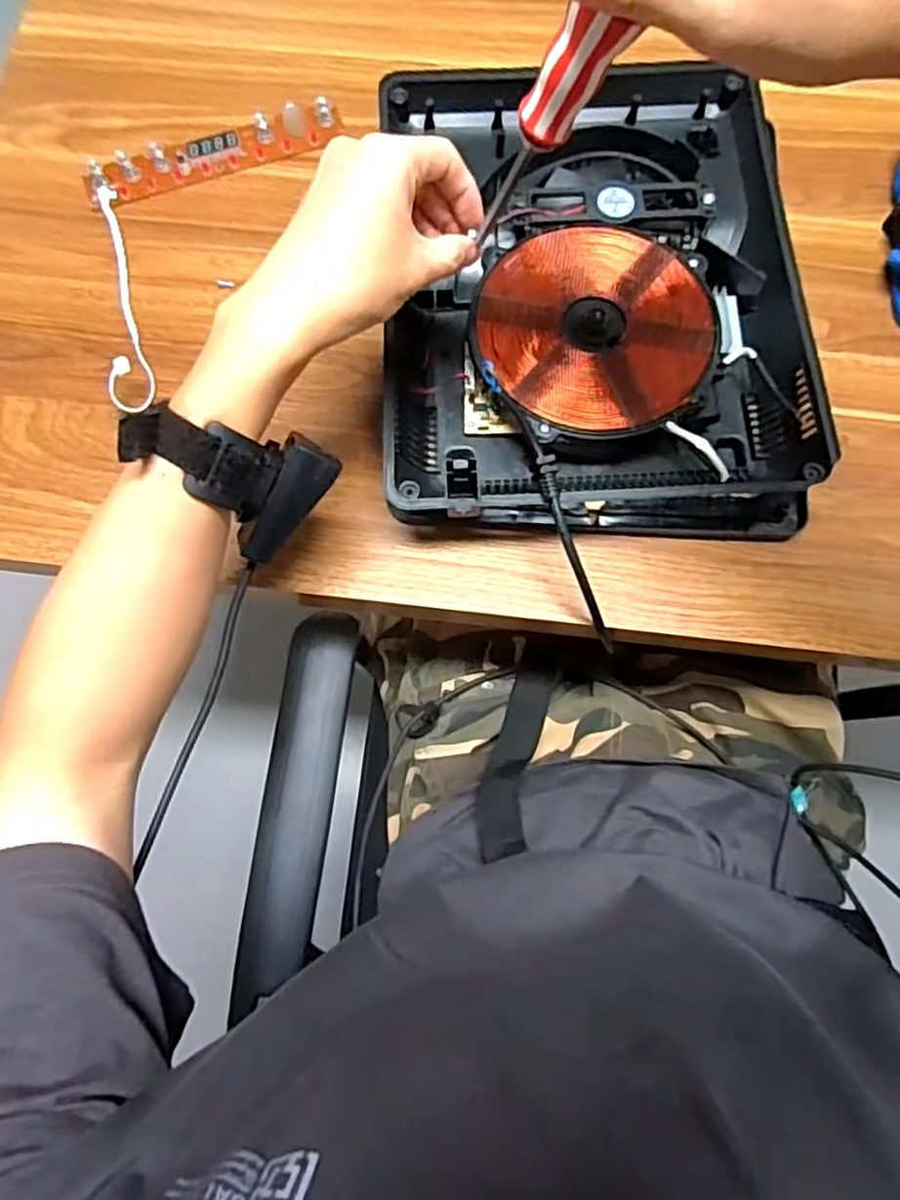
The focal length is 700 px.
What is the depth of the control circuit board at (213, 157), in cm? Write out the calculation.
Edge pixels: (85, 188), (339, 117)
Actual size ~ 21.1 cm
Apparent size = sqrt((339 - 85)**2 + (188 - 117)**2) = 264 px
Depth = focal length * actual size / apparent size = 700 * 21.1 / 264 = 55.9 cm
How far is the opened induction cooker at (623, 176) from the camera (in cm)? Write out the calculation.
Edge pixels: (620, 67), (620, 534)
Actual size ~ 32.6 cm
Apparent size = 534 - 67 = 467 px
Depth = focal length * actual size / apparent size = 700 * 32.6 / 467 = 48.9 cm
